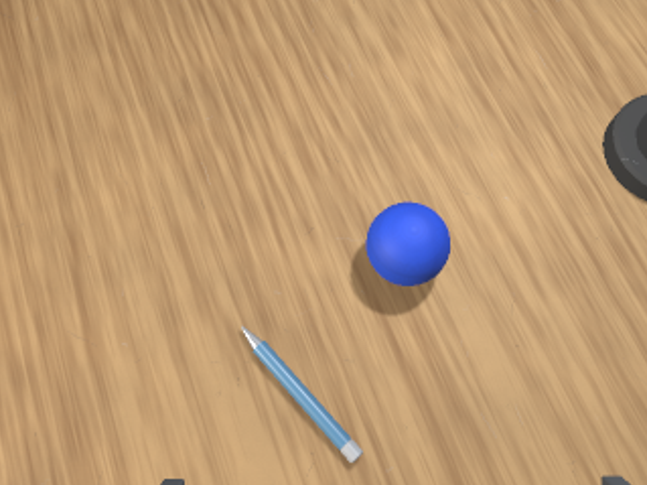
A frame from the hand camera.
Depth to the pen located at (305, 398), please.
The camera is separated from the pen located at (305, 398) by 35.8cm.
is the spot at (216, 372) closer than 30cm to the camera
No
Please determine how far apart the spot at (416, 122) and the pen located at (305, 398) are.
The actual distance between the spot at (416, 122) and the pen located at (305, 398) is close to 22.7cm.
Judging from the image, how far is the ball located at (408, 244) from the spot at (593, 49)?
The estimated distance from the spot at (593, 49) to the ball located at (408, 244) is 26.7cm.
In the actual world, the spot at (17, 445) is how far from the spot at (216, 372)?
The Euclidean distance from the spot at (17, 445) to the spot at (216, 372) measures 12.8cm.
